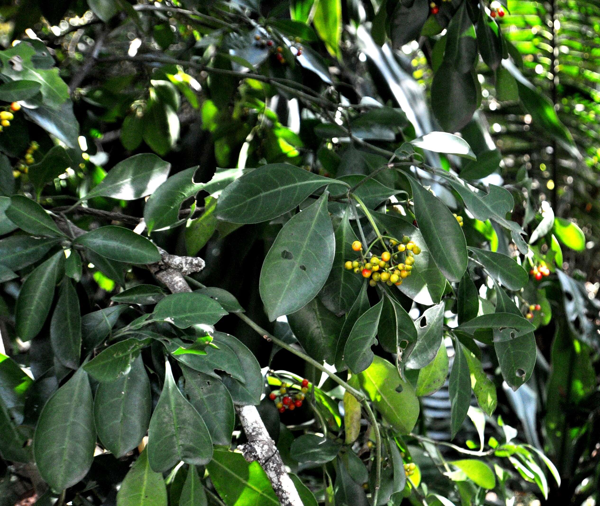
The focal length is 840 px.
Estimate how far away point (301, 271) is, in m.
0.628
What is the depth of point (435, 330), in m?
0.663
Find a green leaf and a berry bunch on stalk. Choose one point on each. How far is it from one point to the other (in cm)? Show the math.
Green leaf: at (297, 261), depth ≈ 63.0 cm
Berry bunch on stalk: at (385, 261), depth ≈ 65.2 cm
Gap across the image ≈ 6.8 cm
Depth gap = 65.2 − 63.0 = 2.2 cm
Distance = √(gap across the image² + depth gap²) = √(6.8² + 2.2²) = 7.1 cm
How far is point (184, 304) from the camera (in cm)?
64.6
